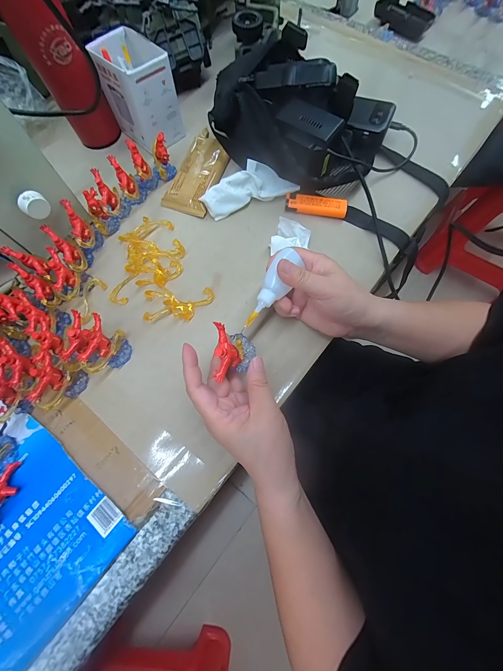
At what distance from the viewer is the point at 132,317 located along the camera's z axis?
1.075ft

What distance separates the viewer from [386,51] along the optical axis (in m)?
0.498

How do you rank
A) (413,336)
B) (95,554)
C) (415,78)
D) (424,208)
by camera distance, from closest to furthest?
1. (95,554)
2. (413,336)
3. (424,208)
4. (415,78)

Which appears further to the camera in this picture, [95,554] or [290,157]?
[290,157]

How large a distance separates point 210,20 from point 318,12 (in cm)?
24.1

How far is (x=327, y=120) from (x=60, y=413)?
17.72 inches

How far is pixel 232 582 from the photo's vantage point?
88.9 centimetres

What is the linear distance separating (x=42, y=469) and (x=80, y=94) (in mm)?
454

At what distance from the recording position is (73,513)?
0.848ft

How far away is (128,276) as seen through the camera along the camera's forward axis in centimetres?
34.3

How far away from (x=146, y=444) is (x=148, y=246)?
23.5cm

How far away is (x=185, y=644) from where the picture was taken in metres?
0.760

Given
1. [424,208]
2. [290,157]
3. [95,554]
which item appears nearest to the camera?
[95,554]

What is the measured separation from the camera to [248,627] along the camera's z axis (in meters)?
0.845

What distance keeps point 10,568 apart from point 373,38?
3.042 feet

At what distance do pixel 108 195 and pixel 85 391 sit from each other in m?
0.247

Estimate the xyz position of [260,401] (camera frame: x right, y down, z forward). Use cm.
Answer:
(0.8, 5.8, 24.4)

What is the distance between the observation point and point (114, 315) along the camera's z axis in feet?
1.082

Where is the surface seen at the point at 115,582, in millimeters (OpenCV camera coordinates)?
(-122, 222, 248)

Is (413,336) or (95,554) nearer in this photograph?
(95,554)

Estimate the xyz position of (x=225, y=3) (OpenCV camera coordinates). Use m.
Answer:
(-0.050, -0.638, 0.528)

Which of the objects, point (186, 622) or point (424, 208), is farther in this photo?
point (186, 622)

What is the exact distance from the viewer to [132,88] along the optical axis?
340 mm
